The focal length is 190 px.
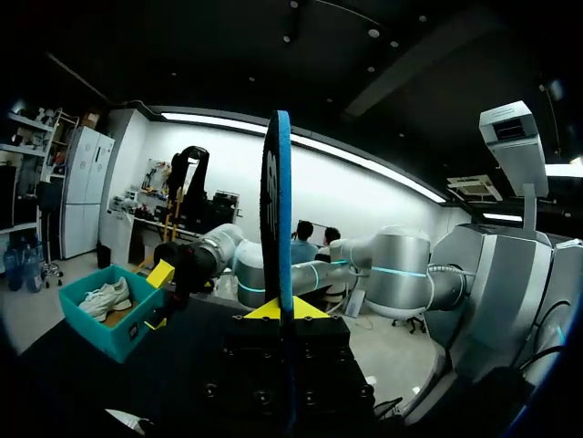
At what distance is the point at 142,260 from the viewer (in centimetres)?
251.9

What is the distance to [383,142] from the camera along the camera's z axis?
3003mm

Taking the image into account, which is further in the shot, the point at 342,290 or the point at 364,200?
the point at 364,200

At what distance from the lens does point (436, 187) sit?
329.5 cm

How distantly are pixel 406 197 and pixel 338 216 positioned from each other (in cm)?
174.4

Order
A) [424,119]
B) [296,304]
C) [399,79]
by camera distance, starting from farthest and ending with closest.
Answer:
[424,119] → [399,79] → [296,304]

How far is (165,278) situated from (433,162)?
4670 millimetres

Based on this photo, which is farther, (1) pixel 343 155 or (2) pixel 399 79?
(1) pixel 343 155

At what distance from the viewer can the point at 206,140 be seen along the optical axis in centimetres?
288.5

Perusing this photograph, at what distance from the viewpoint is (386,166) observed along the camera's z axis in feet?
9.885

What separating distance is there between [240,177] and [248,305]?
280.6cm

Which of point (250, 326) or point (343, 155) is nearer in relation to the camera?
point (250, 326)

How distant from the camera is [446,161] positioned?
9.740ft

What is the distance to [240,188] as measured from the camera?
9.854ft

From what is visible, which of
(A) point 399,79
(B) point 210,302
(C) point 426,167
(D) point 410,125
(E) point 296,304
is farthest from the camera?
(C) point 426,167

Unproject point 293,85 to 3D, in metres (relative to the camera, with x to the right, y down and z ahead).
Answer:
(0.059, -2.202, 2.503)

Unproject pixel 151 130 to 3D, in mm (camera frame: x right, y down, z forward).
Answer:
(-2646, -1786, 2654)

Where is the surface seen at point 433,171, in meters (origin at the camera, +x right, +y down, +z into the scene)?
(3.131, -1.148, 3.252)

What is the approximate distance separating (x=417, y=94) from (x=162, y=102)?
3963 millimetres

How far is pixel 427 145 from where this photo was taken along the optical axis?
9.205 ft

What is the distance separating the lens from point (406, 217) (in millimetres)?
3623

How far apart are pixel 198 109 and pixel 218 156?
35.71 inches

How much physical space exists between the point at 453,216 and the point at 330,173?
3.582 metres
